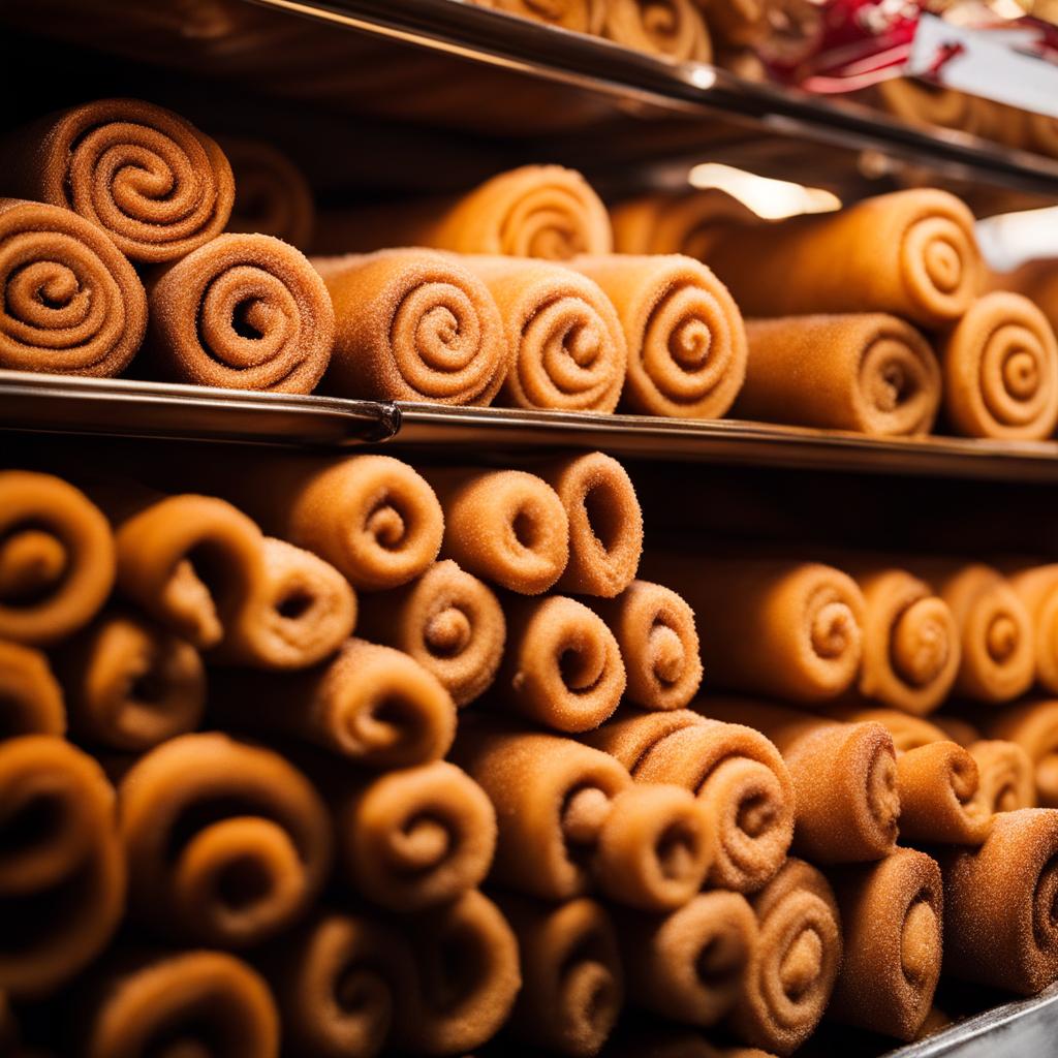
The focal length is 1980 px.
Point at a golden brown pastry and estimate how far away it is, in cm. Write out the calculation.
Position in the image: (869, 254)
Edges: (714, 269), (978, 252)
Size in the image = sqrt((978 - 714)^2 + (269 - 252)^2) = 265 px
Actual size ≈ 10.0 cm
Depth = focal length * actual size / size in the image = 1980 * 10.0 / 265 = 74.7 cm
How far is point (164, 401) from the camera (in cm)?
58.3
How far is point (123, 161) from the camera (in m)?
0.626
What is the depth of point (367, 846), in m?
0.589
